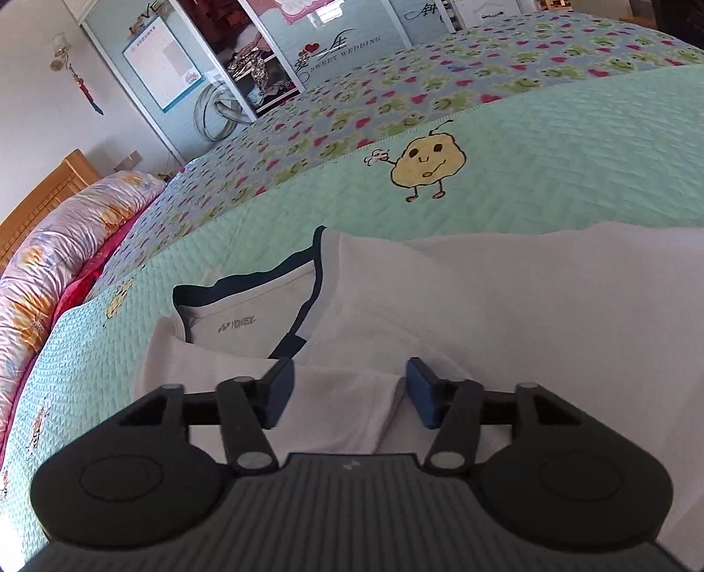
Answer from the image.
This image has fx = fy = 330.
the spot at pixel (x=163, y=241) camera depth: 60 centimetres
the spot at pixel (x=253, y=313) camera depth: 25 centimetres
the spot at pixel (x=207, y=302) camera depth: 29 centimetres
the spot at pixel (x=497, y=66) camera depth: 41 centimetres
